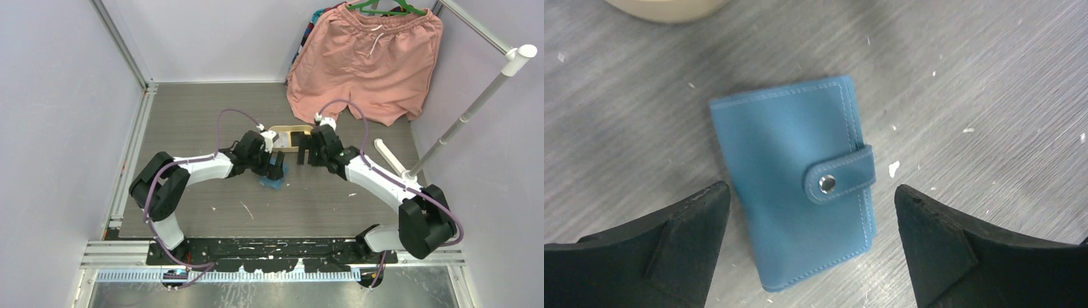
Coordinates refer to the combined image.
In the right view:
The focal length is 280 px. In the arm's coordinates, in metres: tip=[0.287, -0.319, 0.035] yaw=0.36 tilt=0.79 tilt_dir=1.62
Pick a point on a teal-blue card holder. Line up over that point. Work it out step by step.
Teal-blue card holder: pixel (788, 193)
Where the gripper would land: (811, 189)
Error right in the image ≈ -0.014 m
Error up in the image ≈ 0.001 m
Image right, in the arm's axes = (cos(yaw), sin(yaw)) = (cos(0.36), sin(0.36)) = (0.936, 0.352)
Image up, in the arm's axes = (-sin(yaw), cos(yaw)) = (-0.352, 0.936)
Move = error right · image right + error up · image up = -0.014 · (0.936, 0.352) + 0.001 · (-0.352, 0.936) = (-0.013, -0.004) m
Goal = tip + move = (0.287, -0.319) + (-0.013, -0.004) = (0.274, -0.323) m
Length of the move = √((-0.013)² + (-0.004)²) = 0.014 m
Already lined up (within 0.02 m)? 0.014 < 0.02, so yes
